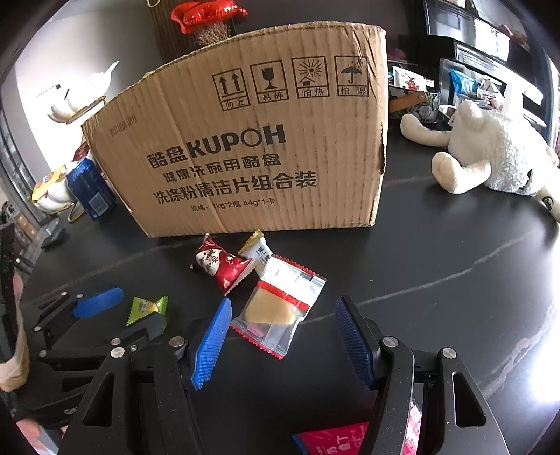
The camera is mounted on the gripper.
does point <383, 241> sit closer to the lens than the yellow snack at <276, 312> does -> Nope
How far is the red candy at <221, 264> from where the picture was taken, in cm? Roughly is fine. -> 16cm
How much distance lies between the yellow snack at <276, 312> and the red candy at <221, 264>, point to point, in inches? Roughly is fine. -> 2in
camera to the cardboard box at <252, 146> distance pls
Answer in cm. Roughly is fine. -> 12cm
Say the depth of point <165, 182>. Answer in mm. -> 146mm
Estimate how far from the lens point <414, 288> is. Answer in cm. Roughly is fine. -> 13cm
